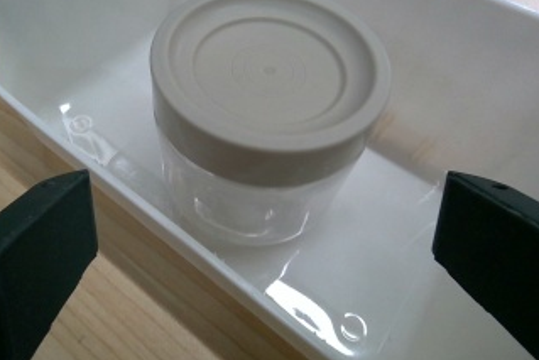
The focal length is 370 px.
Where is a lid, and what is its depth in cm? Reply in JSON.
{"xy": [269, 61], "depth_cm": 12.7}
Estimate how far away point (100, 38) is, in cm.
21.5
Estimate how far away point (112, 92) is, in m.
0.225
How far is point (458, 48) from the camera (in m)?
0.163
